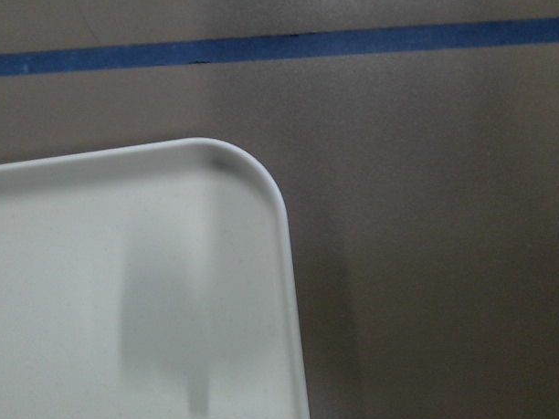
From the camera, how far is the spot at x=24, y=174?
18.2 centimetres

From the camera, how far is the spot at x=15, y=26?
18.7 centimetres

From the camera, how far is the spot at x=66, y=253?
17.7 centimetres

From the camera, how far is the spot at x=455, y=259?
16.2 centimetres

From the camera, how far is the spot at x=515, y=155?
16.1 centimetres

